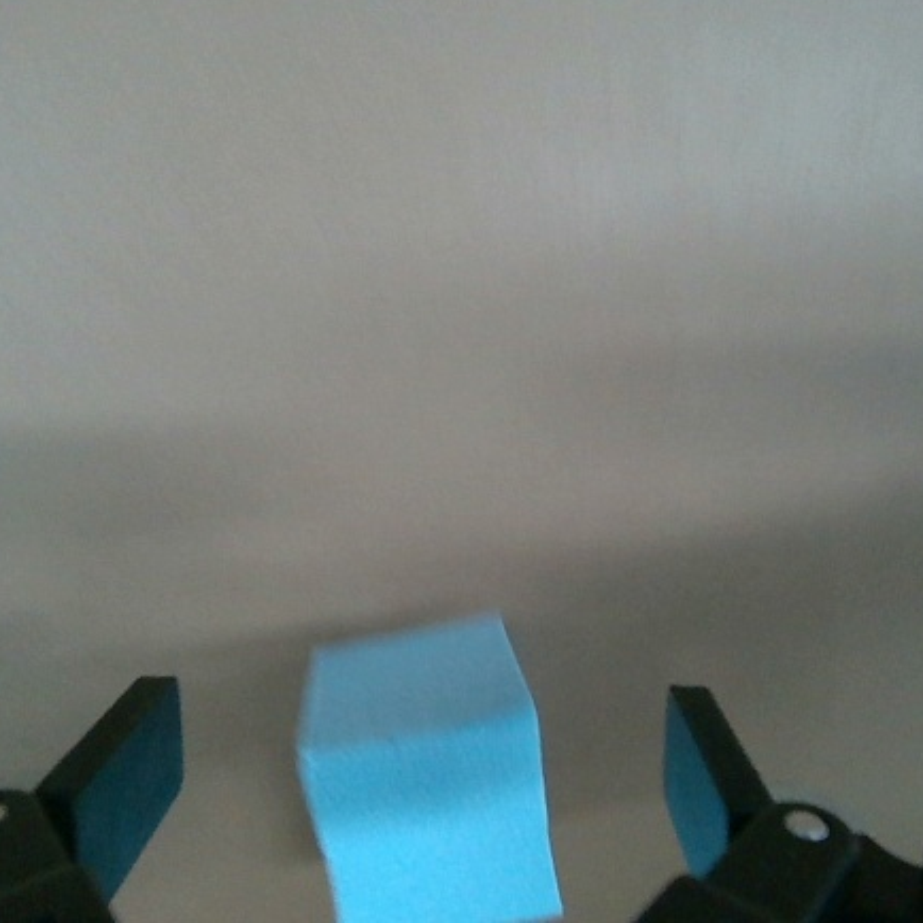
In the camera picture, the vertical way to aim at the blue block is down.
From the lens, the blue block is about 19 centimetres away.
